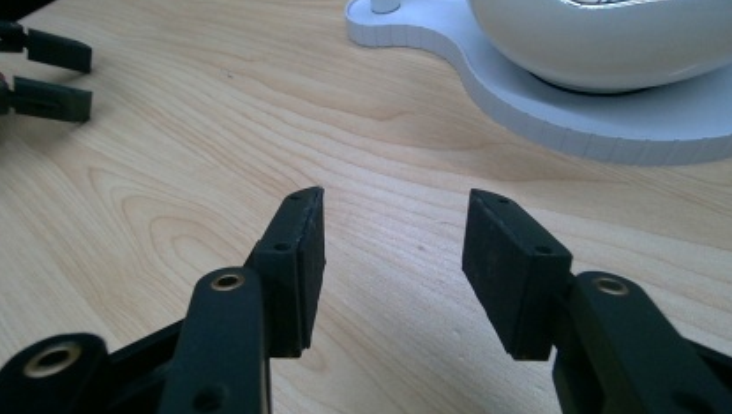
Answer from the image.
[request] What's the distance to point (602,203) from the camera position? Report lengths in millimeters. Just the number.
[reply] 160
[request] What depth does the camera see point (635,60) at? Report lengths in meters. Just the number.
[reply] 0.135
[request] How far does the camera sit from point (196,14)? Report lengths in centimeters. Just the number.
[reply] 34.4
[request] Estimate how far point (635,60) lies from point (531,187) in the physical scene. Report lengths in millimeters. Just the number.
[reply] 60
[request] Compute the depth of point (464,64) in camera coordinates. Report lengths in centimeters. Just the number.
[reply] 21.2
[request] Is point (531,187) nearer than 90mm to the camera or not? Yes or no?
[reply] No.
